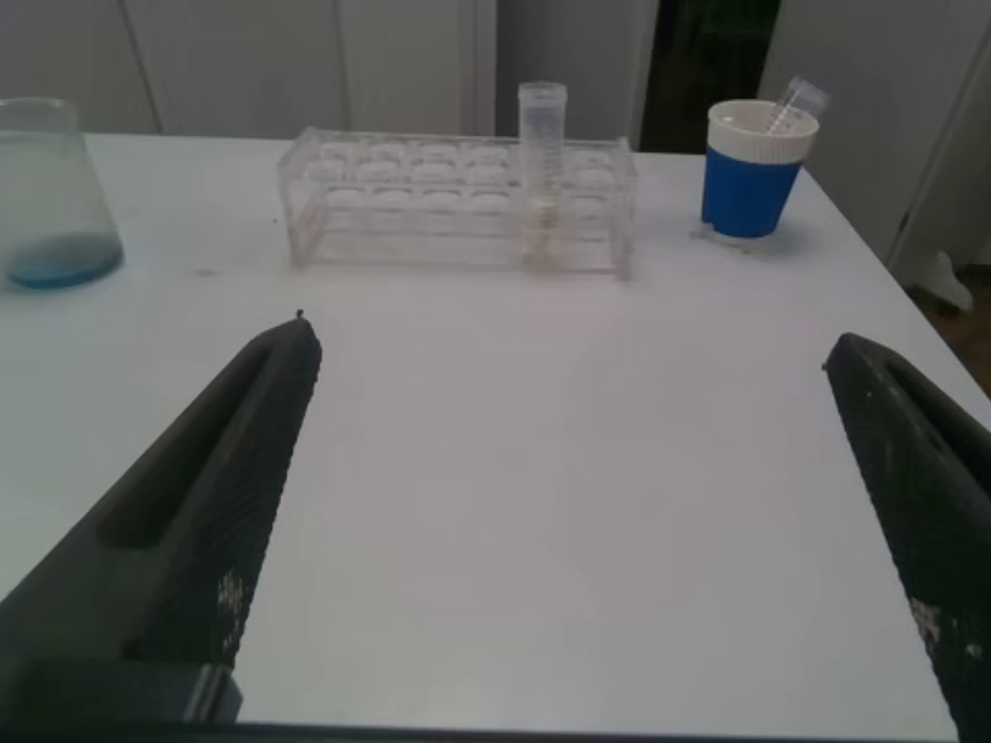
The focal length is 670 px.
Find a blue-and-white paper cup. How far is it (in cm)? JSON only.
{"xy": [754, 157], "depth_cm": 47.0}
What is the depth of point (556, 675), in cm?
25.5
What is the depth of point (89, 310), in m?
0.43
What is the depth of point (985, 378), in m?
1.53
